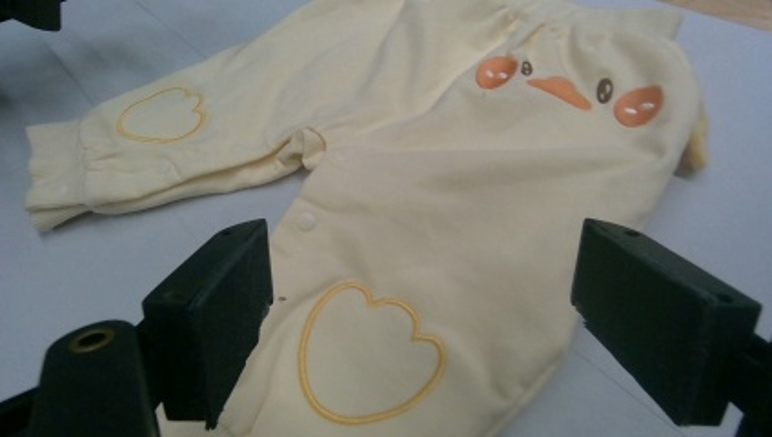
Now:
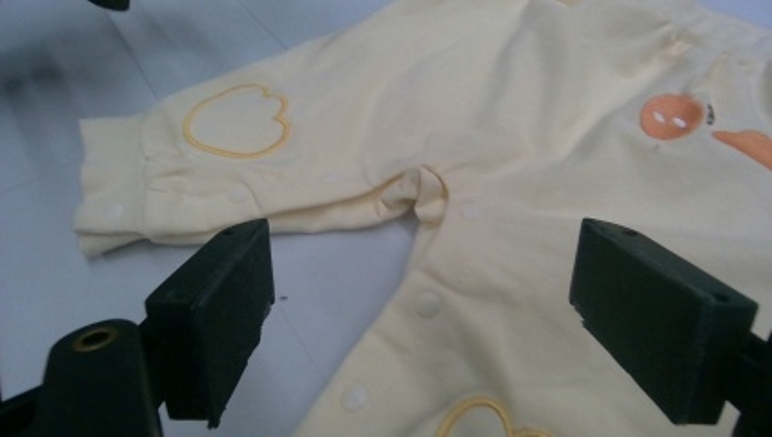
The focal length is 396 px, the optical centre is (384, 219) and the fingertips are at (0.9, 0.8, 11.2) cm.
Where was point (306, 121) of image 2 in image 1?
[219, 109]
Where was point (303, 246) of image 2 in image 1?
[219, 203]
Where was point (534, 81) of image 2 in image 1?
[403, 60]
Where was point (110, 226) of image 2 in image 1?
[56, 201]
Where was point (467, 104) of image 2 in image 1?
[350, 83]
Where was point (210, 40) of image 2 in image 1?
[141, 59]
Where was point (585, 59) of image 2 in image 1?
[443, 39]
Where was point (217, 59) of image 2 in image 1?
[147, 71]
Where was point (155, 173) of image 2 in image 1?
[92, 157]
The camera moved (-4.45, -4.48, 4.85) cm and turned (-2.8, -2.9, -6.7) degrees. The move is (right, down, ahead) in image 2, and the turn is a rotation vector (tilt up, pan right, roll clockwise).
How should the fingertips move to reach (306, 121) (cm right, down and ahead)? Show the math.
Match in image 1: (219, 109)
Lens distortion: small
With the camera's turn undone = (219, 109) rotated by (2.8, 2.9, 6.7) degrees = (255, 73)
Parallax in x = 255 − 306 = -51 px
Pixels from centre = 255 − 384 = -129 px
Depth = (focal length × move right − pixels from centre × move ahead) / parallax = (396 × (-4.45) − (-129) × 4.85) / (-51) = (-1762.2 − (-625.65)) / (-51) = -1136.55 / (-51) = 22.3 cm
Right of the camera = (x − centre x) × depth / focal length = (306 − 384) × 22.3 / 396 = -4.4 cm
Down from the camera = (y − centre y) × depth / focal length = (121 − 219) × 22.3 / 396 = -5.5 cm
Offset = (right, down, depth) − fingertips = (-4.4, -5.5, 22.3) − (0.9, 0.8, 11.2) = (-5.3, -6.3, 11.1) cm
Between the fingers? no
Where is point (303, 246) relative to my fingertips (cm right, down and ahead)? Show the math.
Match in image 1: (219, 203)
Lens distortion: small
With the camera's turn undone = (219, 203) rotated by (2.8, 2.9, 6.7) degrees = (245, 166)
Parallax in y = 166 − 246 = -80 px
Pixels from centre = 166 − 219 = -53 px
Depth = (focal length × move down − pixels from centre × move ahead) / parallax = (396 × (-4.48) − (-53) × 4.85) / (-80) = (-1774.08 − (-257.05)) / (-80) = -1517.03 / (-80) = 19.0 cm
Right of the camera = (x − centre x) × depth / focal length = (303 − 384) × 19.0 / 396 = -3.9 cm
Down from the camera = (y − centre y) × depth / focal length = (246 − 219) × 19.0 / 396 = 1.3 cm
Offset = (right, down, depth) − fingertips = (-3.9, 1.3, 19.0) − (0.9, 0.8, 11.2) = (-4.8, 0.5, 7.8) cm
Between the fingers? no
